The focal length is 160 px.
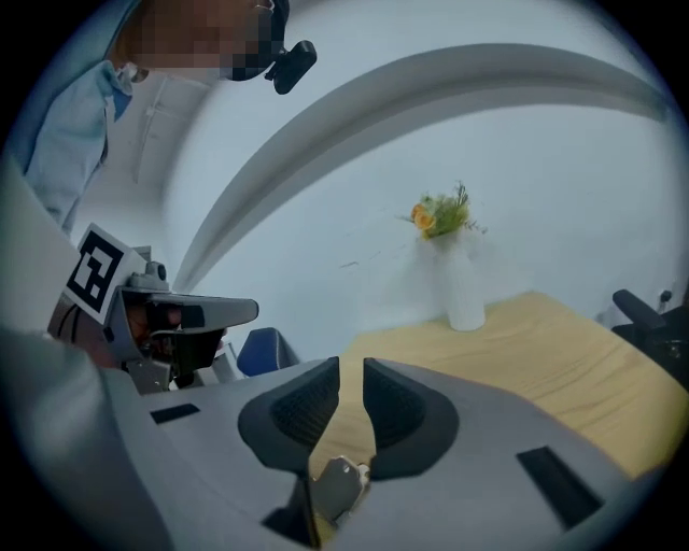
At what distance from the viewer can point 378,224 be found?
511 mm

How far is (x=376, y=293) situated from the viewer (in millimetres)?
552

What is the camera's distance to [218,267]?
1.03 metres

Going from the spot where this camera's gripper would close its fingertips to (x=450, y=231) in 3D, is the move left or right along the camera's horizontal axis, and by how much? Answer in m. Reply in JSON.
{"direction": "right", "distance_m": 0.239}

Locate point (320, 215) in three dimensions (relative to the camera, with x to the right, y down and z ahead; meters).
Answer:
(-0.100, -0.228, 0.597)

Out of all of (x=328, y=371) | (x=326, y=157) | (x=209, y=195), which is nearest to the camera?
(x=328, y=371)

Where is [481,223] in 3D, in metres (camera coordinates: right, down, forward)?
(0.389, -0.150, 0.376)

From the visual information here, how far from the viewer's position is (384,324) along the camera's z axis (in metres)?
0.56

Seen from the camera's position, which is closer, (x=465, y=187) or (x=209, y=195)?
(x=465, y=187)

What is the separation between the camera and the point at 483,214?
0.37 m

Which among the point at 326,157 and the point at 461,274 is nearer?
the point at 461,274

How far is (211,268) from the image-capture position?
43.30 inches

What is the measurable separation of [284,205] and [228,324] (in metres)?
0.66

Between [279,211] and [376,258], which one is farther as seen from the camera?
[279,211]

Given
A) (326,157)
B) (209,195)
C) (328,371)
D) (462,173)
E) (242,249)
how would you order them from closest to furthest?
(328,371)
(462,173)
(326,157)
(209,195)
(242,249)

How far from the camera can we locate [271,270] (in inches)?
29.92

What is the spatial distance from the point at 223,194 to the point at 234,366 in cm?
129.8

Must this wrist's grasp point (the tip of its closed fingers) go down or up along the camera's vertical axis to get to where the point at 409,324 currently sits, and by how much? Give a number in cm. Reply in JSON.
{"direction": "down", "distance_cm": 11.4}

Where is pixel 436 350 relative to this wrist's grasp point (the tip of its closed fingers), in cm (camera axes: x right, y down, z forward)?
(21.9, 12.4, 22.7)

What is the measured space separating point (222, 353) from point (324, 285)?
1.20 metres

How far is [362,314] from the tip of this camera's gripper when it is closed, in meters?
0.49

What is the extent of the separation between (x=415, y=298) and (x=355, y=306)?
21.3 cm

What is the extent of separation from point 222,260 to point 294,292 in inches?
28.43

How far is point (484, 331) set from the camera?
0.30 m

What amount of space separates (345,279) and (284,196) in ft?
1.51

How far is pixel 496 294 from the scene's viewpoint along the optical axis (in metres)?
0.38

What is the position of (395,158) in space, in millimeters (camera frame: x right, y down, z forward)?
(159, -377, 448)
